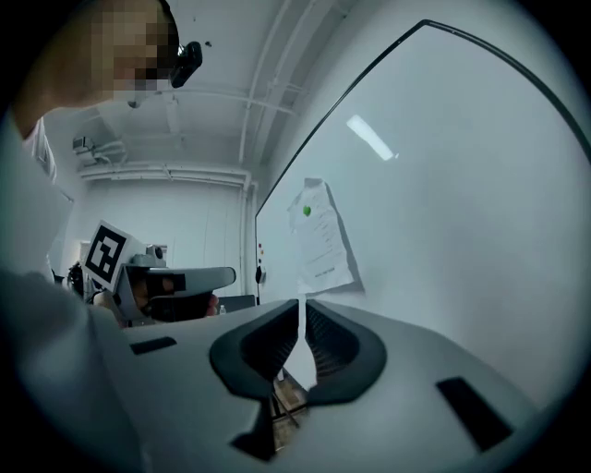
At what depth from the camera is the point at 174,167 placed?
1.501 metres

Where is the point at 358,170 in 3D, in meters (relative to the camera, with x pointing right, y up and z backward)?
(0.121, 0.125, -0.251)

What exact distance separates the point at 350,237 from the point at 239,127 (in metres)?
2.581

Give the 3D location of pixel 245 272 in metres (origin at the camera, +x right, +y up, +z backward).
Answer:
(-0.732, -0.541, -1.833)

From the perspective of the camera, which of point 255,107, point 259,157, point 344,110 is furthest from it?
point 259,157

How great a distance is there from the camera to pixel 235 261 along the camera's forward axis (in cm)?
184.5

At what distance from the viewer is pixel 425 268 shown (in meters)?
0.150

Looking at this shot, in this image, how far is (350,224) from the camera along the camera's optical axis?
0.270 m

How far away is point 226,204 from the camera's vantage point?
6.614ft

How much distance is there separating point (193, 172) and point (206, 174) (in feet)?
0.678

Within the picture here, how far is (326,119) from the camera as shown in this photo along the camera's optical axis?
32.8 cm

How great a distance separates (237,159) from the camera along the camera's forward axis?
213.1cm

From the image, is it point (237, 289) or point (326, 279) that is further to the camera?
point (237, 289)

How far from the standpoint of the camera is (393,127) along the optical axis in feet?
0.583

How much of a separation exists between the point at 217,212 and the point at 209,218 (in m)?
0.149

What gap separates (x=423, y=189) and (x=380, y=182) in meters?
0.073

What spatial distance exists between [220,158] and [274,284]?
2.377 m

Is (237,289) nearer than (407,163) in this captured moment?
No

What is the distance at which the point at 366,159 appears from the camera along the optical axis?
235mm

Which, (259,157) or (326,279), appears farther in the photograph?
(259,157)

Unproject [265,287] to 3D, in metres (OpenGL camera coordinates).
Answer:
(-0.180, -0.304, -0.735)

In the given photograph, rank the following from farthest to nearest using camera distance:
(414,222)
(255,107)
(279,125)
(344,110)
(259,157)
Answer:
1. (259,157)
2. (279,125)
3. (255,107)
4. (344,110)
5. (414,222)

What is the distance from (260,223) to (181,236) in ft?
5.233
